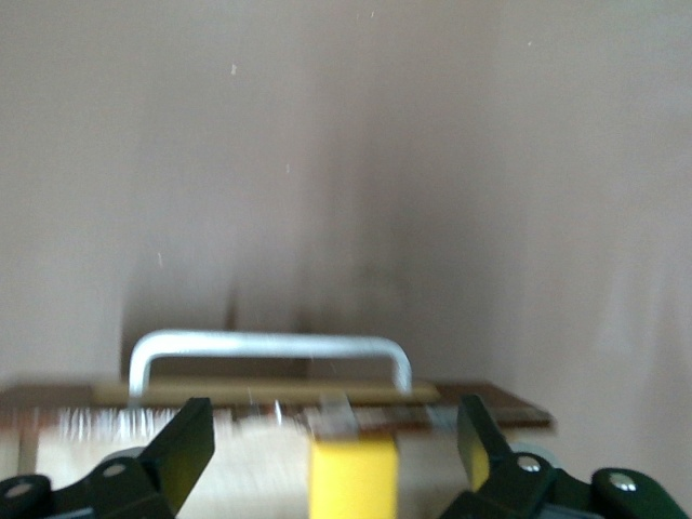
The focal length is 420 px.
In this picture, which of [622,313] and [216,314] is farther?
[622,313]

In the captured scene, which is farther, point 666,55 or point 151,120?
point 666,55

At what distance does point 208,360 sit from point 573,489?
347 millimetres

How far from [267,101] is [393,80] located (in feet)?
0.416

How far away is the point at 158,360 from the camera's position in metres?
0.384

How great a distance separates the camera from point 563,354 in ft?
1.498

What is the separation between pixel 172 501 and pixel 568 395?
17.90 inches

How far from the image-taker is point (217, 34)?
1.272ft

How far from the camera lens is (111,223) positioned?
0.375 meters

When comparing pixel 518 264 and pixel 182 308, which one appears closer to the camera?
pixel 182 308

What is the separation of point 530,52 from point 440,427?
15.97 inches

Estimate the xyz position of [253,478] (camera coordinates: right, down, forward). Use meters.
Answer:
(-0.077, 0.172, 0.334)

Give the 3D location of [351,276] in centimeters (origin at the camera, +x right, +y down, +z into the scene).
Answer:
(0.3, 1.2, 41.6)

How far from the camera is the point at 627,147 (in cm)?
46.6

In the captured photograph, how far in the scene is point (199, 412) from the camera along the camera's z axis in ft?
0.461

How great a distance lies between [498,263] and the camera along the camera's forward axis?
1.452ft

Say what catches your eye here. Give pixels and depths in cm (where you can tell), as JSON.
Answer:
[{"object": "white handle", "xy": [268, 349]}, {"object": "yellow block", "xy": [351, 479], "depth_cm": 24.6}]

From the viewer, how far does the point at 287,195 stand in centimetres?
40.3
